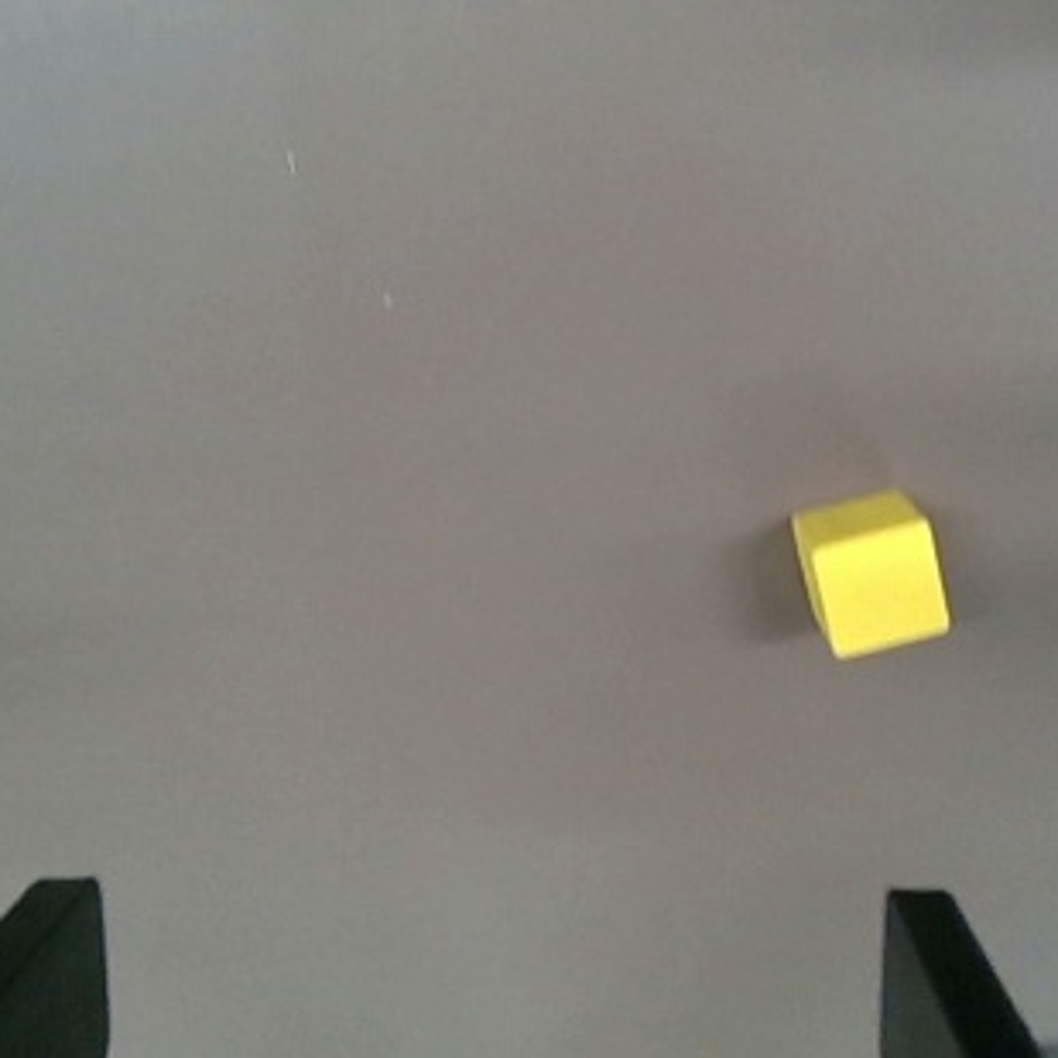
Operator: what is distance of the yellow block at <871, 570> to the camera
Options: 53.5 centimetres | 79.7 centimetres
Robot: 53.5 centimetres
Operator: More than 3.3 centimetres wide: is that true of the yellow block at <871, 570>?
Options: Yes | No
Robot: Yes
